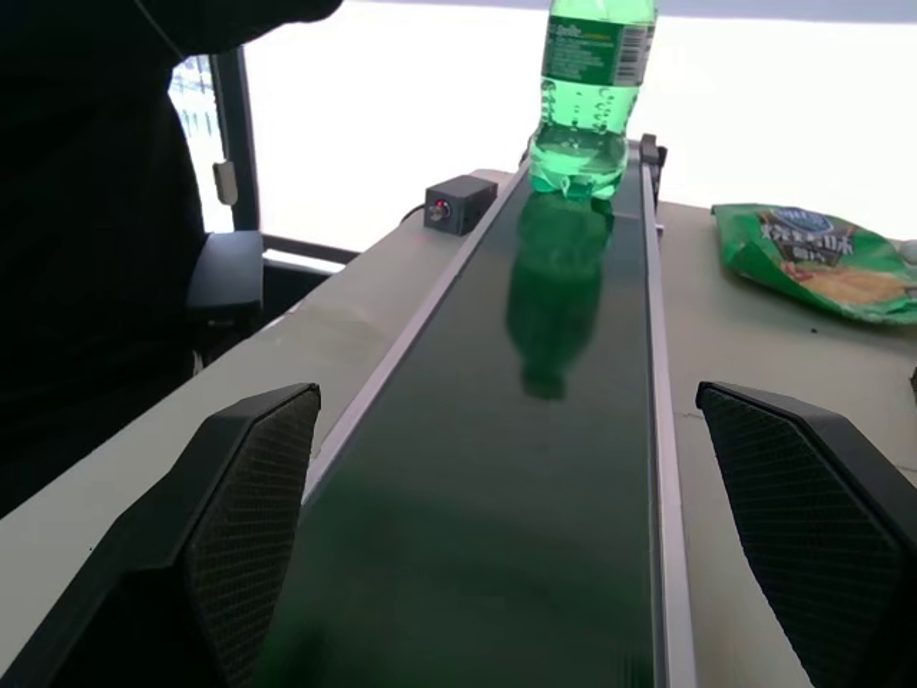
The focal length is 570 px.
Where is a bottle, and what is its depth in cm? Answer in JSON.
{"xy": [599, 39], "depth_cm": 31.1}
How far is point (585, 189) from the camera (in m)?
0.361
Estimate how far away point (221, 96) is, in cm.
94.7
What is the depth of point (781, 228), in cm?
48.3
